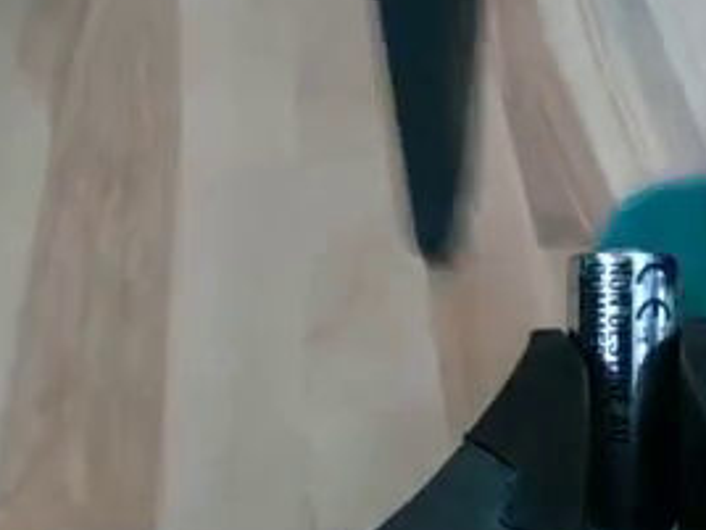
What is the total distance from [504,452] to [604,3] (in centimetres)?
38.2

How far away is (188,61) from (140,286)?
0.362 ft

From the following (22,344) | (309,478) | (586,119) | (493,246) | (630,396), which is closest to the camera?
(630,396)

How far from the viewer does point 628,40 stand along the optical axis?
392mm

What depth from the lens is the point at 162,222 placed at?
32.1 centimetres

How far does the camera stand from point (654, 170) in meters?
0.34

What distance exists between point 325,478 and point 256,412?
0.101ft

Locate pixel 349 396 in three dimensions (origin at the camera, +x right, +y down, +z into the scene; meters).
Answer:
(0.000, 0.042, 0.283)

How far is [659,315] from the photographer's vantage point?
9.8 cm

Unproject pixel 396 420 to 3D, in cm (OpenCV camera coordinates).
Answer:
(1.5, 5.0, 27.9)

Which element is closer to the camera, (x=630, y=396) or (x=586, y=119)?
(x=630, y=396)

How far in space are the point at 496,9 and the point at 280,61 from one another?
0.11 meters

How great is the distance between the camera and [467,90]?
109mm

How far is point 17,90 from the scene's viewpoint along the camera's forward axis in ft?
1.16

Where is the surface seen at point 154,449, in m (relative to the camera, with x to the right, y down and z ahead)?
(-0.057, 0.055, 0.272)

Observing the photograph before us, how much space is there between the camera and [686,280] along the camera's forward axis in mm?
265

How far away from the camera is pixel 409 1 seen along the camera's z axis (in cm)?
11.2

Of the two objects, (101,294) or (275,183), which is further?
(275,183)

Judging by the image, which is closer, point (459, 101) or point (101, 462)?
point (459, 101)

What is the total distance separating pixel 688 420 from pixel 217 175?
0.27 metres

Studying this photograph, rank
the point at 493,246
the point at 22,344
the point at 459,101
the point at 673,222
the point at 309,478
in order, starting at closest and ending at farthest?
the point at 459,101 < the point at 673,222 < the point at 309,478 < the point at 22,344 < the point at 493,246

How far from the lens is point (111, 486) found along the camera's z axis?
0.27m

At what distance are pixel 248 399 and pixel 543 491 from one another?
0.22 metres
